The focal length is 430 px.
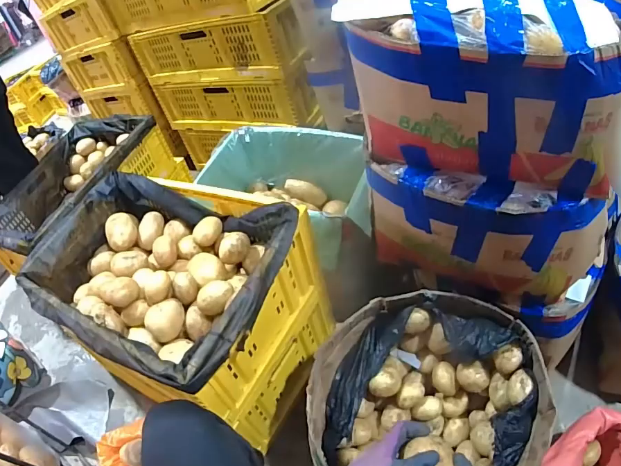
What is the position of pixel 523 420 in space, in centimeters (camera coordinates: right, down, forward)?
(42.8, 33.7, 69.0)

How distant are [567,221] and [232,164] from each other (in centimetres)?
97.5

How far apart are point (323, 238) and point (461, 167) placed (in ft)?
1.314

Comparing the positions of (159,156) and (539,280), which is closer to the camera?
(539,280)

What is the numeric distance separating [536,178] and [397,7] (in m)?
0.330

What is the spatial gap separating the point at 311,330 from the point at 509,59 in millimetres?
757

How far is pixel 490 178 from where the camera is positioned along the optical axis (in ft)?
2.138

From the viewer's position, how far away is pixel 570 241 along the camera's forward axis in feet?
2.062

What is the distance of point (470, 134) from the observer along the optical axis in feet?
1.875

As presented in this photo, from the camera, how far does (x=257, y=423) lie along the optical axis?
2.829ft

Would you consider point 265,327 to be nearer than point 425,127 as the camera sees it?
No

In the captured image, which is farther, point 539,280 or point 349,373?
point 349,373

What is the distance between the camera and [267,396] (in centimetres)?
87.5

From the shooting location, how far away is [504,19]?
433 mm

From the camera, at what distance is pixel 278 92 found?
135.5 cm

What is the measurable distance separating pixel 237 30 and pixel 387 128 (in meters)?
0.794

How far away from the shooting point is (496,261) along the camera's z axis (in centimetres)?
70.1

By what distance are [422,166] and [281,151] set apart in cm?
67.0

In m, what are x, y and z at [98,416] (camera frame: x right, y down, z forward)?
(-0.609, 0.535, 1.049)

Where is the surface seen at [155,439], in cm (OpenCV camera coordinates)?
(-18.5, 25.2, 45.2)

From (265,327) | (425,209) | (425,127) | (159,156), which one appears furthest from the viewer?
(159,156)

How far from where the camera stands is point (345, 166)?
123.3 centimetres

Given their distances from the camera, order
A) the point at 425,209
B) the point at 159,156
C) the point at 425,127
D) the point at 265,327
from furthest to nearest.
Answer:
1. the point at 159,156
2. the point at 265,327
3. the point at 425,209
4. the point at 425,127
